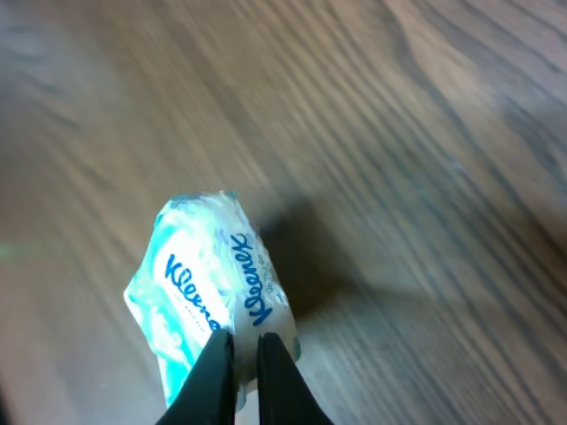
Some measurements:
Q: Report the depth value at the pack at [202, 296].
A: Around 10.1 cm
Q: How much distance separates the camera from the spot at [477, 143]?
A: Around 12.8 cm
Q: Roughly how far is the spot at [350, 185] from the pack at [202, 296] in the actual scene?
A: Around 7.4 cm
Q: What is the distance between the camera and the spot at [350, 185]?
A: Around 14.7 cm
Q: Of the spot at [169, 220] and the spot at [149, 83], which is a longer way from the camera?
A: The spot at [149, 83]
